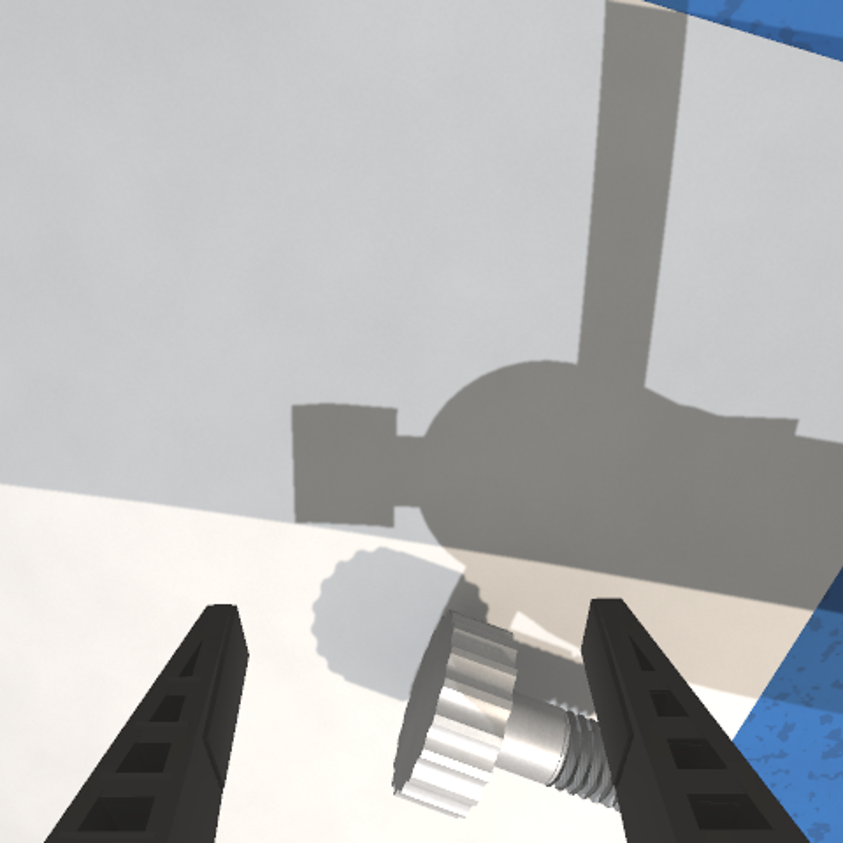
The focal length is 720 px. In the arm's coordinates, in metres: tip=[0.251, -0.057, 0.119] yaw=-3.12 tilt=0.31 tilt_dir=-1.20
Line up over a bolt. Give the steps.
Bolt: at (473, 726)
Where the gripper would land: (436, 474)
Gap right in the picture ≈ 0.011 m
Gap up in the picture ≈ -0.044 m
Picture right, in the arm's axes = (cos(yaw), sin(yaw)) = (cos(-3.12), sin(-3.12)) = (-1.000, -0.022)
Picture up, in the arm's axes = (-sin(yaw), cos(yaw)) = (0.022, -1.000)
Move = gap right · picture right + gap up · picture up = 0.011 · (-1.000, -0.022) + (-0.044) · (0.022, -1.000) = (-0.012, 0.044) m
Goal = tip + move = (0.251, -0.057) + (-0.012, 0.044) = (0.239, -0.013) m
Length of the move = √((-0.012)² + 0.044²) = 0.046 m
Lined up before moving (within 0.02 m)? 0.046 ≥ 0.02, so no
